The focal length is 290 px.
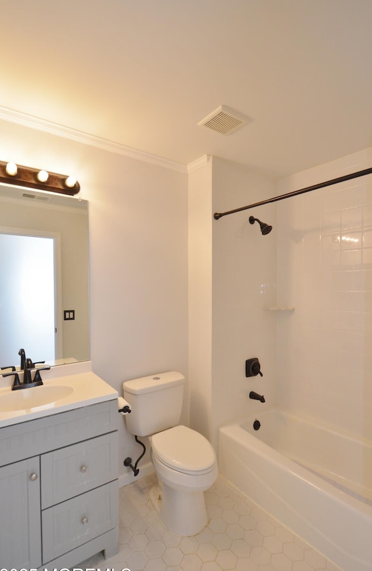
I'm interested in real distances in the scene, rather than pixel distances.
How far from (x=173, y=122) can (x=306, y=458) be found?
2546mm

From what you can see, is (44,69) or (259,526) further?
(259,526)

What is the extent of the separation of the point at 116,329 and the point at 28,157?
3.85 feet

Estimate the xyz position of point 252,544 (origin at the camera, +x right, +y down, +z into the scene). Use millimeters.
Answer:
(364, 1411, 1576)

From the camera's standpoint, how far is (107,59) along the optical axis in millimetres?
1249

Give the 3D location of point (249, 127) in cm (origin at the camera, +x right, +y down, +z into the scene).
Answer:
(38, -94, 174)

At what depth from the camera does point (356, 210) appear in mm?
2058

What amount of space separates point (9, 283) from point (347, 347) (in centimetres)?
226

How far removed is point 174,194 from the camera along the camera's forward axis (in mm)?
2292

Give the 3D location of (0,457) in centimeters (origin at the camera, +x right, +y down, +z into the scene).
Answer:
(-76, 71, 121)

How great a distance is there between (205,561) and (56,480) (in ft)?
2.87

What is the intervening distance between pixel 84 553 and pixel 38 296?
1.34 metres

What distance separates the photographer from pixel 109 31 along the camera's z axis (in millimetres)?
1112

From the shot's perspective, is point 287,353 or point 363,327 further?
point 287,353

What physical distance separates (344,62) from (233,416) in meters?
2.26

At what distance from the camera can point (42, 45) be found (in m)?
1.18

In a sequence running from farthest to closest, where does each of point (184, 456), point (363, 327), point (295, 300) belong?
point (295, 300) → point (363, 327) → point (184, 456)

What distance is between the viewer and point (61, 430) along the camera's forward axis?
135 centimetres

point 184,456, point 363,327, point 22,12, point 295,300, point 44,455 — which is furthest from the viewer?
point 295,300

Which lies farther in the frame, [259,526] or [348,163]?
[348,163]

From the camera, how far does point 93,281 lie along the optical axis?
1.92m

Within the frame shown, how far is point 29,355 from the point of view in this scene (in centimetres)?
171

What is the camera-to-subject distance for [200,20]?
1.06 metres
